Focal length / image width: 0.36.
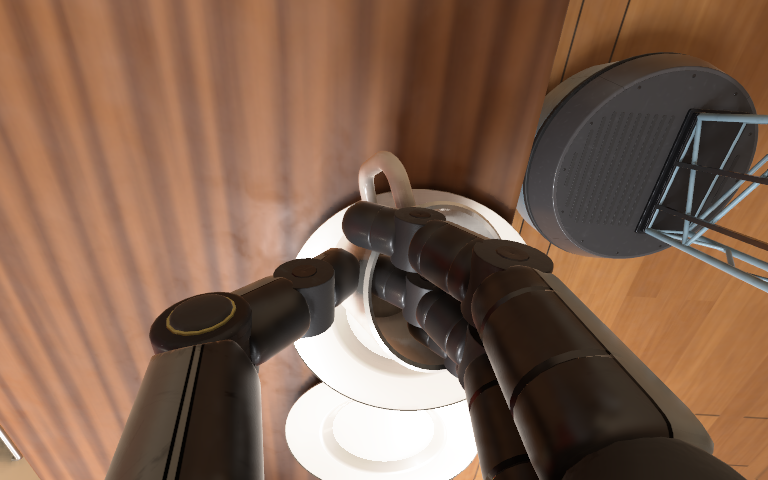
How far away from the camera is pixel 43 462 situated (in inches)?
18.01

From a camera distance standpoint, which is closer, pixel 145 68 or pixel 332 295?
pixel 332 295

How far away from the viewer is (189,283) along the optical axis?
12.50 inches

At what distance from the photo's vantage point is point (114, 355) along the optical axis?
1.190 ft

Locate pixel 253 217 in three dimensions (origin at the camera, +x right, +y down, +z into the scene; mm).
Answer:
(-126, -22, 285)

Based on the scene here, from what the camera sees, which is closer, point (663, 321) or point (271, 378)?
point (271, 378)

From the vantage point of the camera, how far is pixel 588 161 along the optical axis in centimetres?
81.9

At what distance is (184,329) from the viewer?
0.09 meters

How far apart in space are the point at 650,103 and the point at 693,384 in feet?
5.56

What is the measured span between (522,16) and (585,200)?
2.665 ft

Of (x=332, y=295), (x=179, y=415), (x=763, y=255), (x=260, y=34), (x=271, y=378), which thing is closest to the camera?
(x=179, y=415)

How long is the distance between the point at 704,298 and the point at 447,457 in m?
1.67

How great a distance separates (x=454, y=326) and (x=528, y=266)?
4.0cm

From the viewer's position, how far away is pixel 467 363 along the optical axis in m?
0.10

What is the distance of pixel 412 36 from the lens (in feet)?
0.73

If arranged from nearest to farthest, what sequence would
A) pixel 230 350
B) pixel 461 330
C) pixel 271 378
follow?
pixel 230 350
pixel 461 330
pixel 271 378

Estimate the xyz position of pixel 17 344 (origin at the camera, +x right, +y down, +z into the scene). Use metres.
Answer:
(-0.443, 0.126, 0.358)

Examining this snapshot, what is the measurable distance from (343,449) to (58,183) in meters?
0.45

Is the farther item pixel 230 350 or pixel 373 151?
pixel 373 151

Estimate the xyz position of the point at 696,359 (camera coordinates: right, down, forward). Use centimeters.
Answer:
(159.2, 60.9, 150.7)

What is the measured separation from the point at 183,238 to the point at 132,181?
6.5 cm

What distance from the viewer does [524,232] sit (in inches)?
48.61

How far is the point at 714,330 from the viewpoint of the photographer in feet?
4.69
